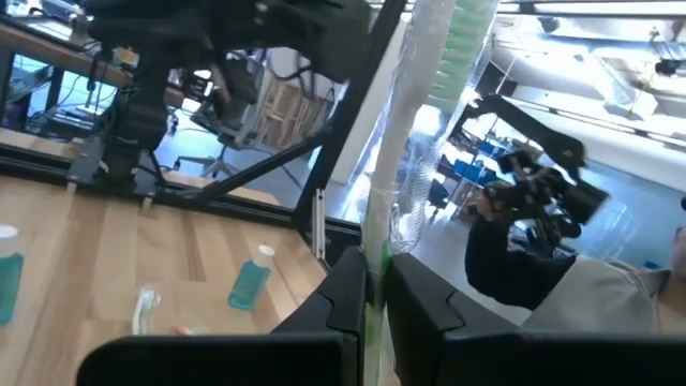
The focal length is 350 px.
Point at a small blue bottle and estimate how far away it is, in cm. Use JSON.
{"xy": [253, 275], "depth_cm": 44.3}
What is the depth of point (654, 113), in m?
4.055
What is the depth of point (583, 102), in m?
4.657
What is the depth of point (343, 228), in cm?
85.9
